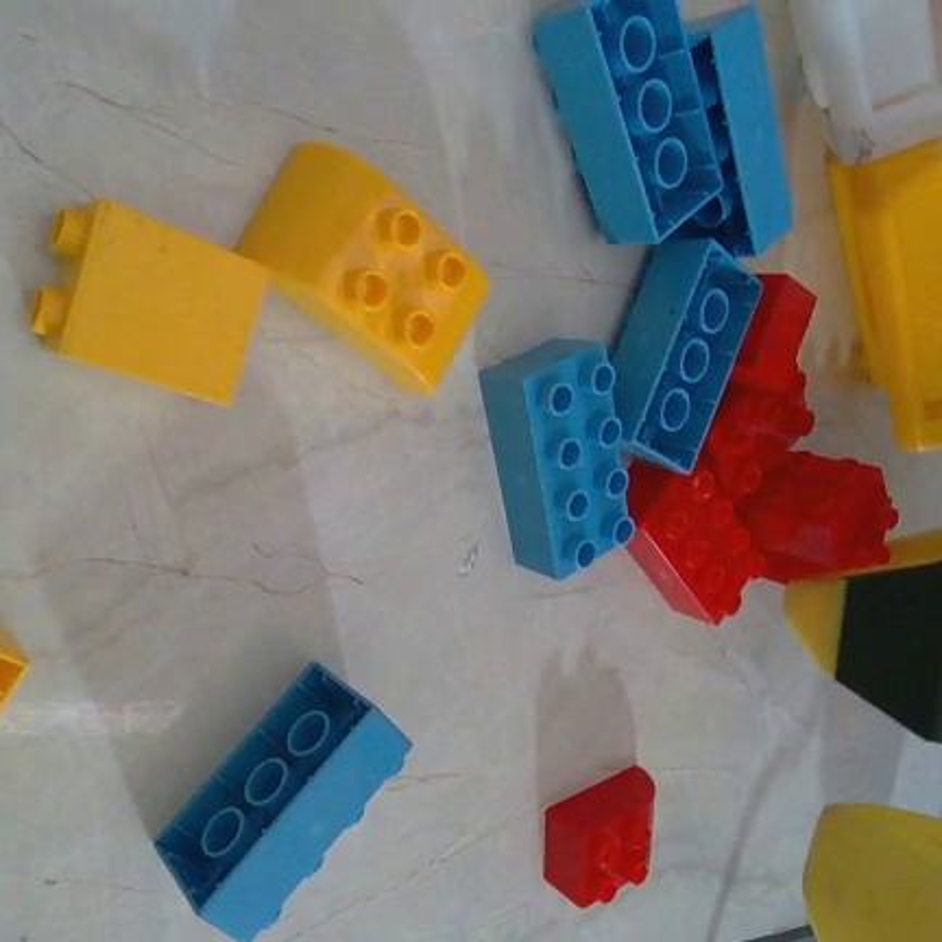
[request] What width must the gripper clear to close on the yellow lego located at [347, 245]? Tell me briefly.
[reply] It measures about 0.033 metres.
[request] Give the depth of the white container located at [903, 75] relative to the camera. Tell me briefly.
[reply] About 0.248 metres.
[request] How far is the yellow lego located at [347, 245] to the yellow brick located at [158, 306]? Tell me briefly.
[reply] Estimated: 0.045 metres.
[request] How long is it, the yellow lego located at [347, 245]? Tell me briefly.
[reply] I make the yellow lego located at [347, 245] about 0.058 metres.
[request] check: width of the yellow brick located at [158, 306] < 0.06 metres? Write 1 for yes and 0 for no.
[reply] 1
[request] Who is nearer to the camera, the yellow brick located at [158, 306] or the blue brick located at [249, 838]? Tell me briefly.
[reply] The yellow brick is nearer.
